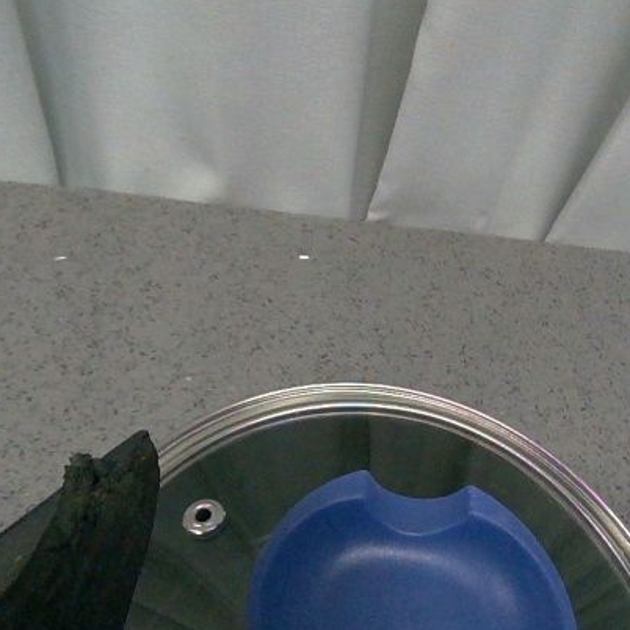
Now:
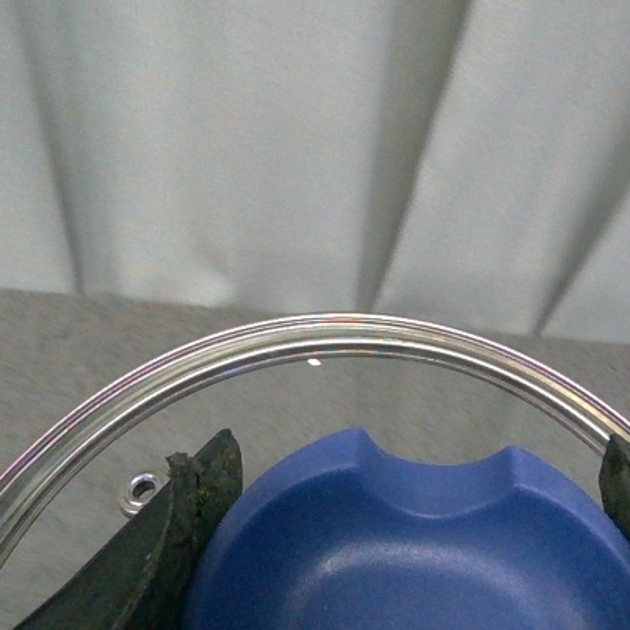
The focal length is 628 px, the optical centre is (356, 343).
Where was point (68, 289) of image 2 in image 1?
[48, 179]
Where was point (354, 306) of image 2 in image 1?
[350, 201]
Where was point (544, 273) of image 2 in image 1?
[550, 171]
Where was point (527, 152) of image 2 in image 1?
[534, 22]
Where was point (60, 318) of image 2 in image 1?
[40, 209]
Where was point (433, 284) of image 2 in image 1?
[431, 179]
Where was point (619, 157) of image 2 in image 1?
out of view
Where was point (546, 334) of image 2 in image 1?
[551, 240]
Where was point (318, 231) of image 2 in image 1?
[310, 115]
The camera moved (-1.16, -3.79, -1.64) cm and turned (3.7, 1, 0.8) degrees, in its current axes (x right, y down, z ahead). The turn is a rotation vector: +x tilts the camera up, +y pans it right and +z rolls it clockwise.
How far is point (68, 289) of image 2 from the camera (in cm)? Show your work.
In image 1: (48, 179)
Lens distortion: small
Without the rotation = (48, 179) rotated by (-3.7, -1, -0.8) degrees = (37, 225)
Parallax in y = 225 - 289 = -64 px
Pixels from centre = 225 - 343 = -118 px
Depth = (focal length * move down - pixels from centre * move ahead) / parallax = (628 * (-3.79) - (-118) * (-1.64)) / (-64) = (-2380.12 - 193.52) / (-64) = -2573.64 / (-64) = 40.2 cm
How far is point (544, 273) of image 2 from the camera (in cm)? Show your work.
In image 1: (550, 171)
Lens distortion: small
Without the rotation = (550, 171) rotated by (-3.7, -1, -0.8) degrees = (533, 212)
Parallax in y = 212 - 273 = -61 px
Pixels from centre = 212 - 343 = -131 px
Depth = (focal length * move down - pixels from centre * move ahead) / parallax = (628 * (-3.79) - (-131) * (-1.64)) / (-61) = (-2380.12 - 214.84) / (-61) = -2594.96 / (-61) = 42.5 cm
